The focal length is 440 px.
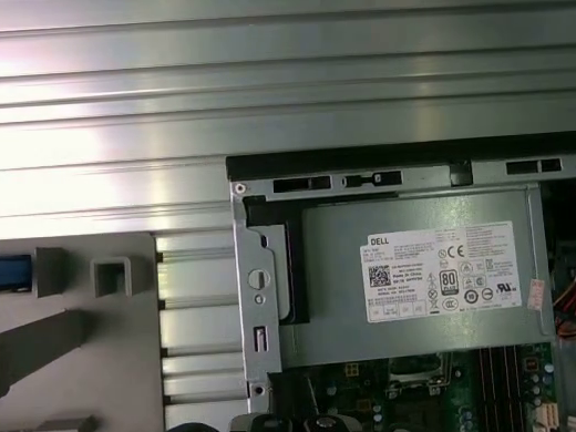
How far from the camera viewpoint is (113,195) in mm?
363

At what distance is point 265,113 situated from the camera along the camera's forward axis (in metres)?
0.378

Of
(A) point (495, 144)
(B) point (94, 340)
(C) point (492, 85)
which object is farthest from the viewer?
(C) point (492, 85)

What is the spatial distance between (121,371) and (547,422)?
0.345 m

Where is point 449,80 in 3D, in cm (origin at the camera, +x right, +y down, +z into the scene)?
(14.1, -11.9, 39.3)

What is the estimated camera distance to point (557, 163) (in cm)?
21.7

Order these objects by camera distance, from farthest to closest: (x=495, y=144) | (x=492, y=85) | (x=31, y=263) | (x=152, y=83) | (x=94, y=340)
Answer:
(x=492, y=85), (x=152, y=83), (x=94, y=340), (x=31, y=263), (x=495, y=144)

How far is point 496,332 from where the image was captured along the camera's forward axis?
0.219 meters

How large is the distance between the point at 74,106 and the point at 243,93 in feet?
0.474

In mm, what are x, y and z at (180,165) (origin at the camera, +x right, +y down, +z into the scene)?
(-92, -43, 369)

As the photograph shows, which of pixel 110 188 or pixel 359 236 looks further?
pixel 110 188

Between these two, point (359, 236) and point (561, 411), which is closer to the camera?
point (359, 236)

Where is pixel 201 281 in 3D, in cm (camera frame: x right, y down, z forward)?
(-7.3, 5.5, 36.4)

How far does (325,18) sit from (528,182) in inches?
9.62

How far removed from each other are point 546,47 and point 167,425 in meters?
0.466

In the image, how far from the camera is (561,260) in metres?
0.353

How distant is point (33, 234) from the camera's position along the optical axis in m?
0.356

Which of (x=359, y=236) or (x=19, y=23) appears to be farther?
(x=19, y=23)

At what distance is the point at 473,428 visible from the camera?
1.167ft

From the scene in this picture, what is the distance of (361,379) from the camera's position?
34.9 cm

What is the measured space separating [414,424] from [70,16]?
0.448 metres

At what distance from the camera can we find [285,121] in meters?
0.379

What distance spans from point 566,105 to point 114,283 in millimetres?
419
